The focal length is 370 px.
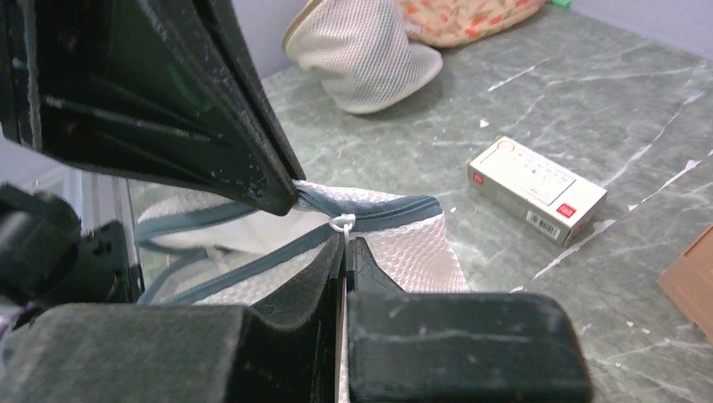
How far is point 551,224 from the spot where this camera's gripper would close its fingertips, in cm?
24.4

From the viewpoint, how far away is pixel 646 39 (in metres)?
0.485

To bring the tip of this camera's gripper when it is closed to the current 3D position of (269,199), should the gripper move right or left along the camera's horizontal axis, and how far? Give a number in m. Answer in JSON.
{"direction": "left", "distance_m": 0.030}

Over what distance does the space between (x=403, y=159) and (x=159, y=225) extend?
12.05 inches

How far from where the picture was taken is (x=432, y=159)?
42.7cm

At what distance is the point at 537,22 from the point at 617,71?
16.0 centimetres

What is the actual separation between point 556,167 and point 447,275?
22.6 cm

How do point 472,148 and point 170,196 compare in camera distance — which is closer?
point 472,148

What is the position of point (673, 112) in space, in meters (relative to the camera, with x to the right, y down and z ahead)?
(0.345, -0.097, 0.401)

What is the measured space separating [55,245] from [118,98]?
0.285 metres

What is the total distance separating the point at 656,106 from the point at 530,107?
5.22 inches

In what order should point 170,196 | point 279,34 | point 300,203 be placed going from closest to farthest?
point 300,203 → point 170,196 → point 279,34

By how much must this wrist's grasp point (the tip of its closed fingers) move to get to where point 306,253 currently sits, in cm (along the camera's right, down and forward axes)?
(-1.9, 0.4, 0.9)

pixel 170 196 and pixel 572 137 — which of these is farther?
pixel 170 196

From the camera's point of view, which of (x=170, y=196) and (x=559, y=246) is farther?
(x=170, y=196)

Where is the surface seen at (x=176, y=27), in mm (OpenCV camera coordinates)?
(-46, -43, 90)

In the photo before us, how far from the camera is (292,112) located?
0.538 m

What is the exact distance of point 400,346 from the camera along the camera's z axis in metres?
0.031

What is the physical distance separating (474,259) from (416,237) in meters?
0.198

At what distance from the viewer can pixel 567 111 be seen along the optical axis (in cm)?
43.3

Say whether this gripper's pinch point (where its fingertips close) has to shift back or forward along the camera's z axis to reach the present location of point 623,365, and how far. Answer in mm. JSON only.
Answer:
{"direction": "forward", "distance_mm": 116}

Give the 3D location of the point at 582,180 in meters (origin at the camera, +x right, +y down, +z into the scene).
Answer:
(0.199, -0.017, 0.329)

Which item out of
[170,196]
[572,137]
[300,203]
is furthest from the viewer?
[170,196]

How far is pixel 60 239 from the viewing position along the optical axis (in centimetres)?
31.4

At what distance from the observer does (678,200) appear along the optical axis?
1.104 feet

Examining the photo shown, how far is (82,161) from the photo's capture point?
114mm

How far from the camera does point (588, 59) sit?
0.483m
